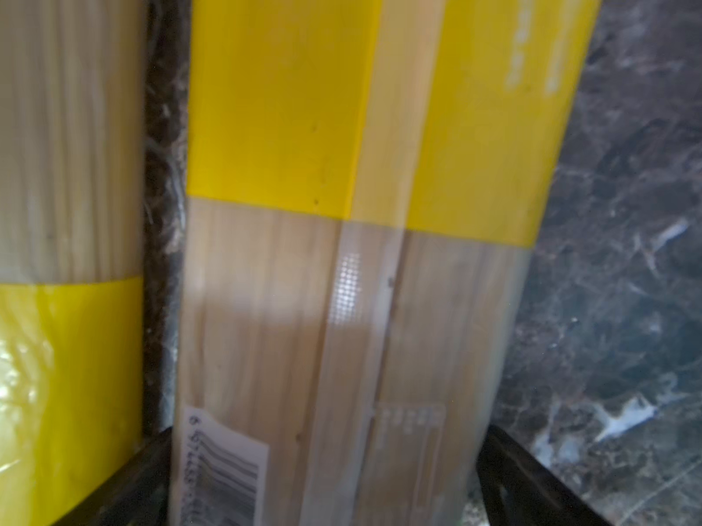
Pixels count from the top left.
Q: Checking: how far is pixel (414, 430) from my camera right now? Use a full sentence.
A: The range from the camera to pixel (414, 430) is 6.2 cm.
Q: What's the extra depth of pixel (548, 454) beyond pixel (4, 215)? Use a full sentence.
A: Compared with pixel (4, 215), pixel (548, 454) is farther from the lens by 4.4 cm.
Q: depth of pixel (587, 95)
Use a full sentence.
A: Seen from the camera, pixel (587, 95) lies at a depth of 8.4 cm.
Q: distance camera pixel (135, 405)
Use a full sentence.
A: In this image, the depth of pixel (135, 405) is roughly 8.1 cm.
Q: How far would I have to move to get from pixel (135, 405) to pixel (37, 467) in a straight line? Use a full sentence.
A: A string stretched from pixel (135, 405) to pixel (37, 467) would measure 2.2 cm.
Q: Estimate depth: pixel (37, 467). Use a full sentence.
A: The z-distance from the camera to pixel (37, 467) is 6.4 cm.
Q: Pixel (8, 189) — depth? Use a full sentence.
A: The distance between the camera and pixel (8, 189) comes out to 5.7 cm.
